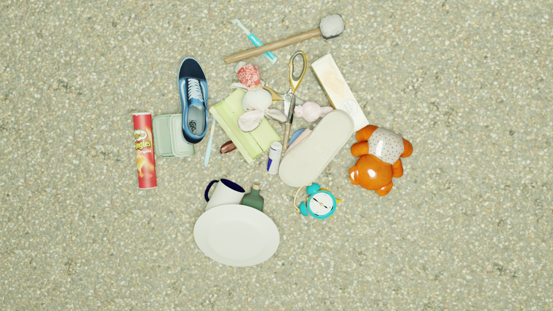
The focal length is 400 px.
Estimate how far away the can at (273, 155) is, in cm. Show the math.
Opposite edges: (277, 141), (271, 174)
Real size across the line of sight ≈ 9.2 cm
Size in the image = √((277 − 271)² + (174 − 141)²) = 34 px
Depth = focal length × real size / size in the image = 400 × 9.2 / 34 = 108.2 cm
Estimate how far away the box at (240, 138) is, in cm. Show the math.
Opposite edges: (225, 98), (264, 151)
Real size across the line of sight ≈ 18.3 cm
Size in the image = √((264 − 225)² + (151 − 98)²) = 66 px
Depth = focal length × real size / size in the image = 400 × 18.3 / 66 = 110.9 cm
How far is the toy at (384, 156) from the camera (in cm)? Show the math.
Opposite edges: (389, 130), (364, 188)
Real size across the line of sight ≈ 17.2 cm
Size in the image = √((389 − 364)² + (188 − 130)²) = 63 px
Depth = focal length × real size / size in the image = 400 × 17.2 / 63 = 109.2 cm
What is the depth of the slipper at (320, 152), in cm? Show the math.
Opposite edges: (350, 116), (284, 183)
Real size across the line of sight ≈ 25.0 cm
Size in the image = √((350 − 284)² + (183 − 116)²) = 94 px
Depth = focal length × real size / size in the image = 400 × 25.0 / 94 = 106.4 cm
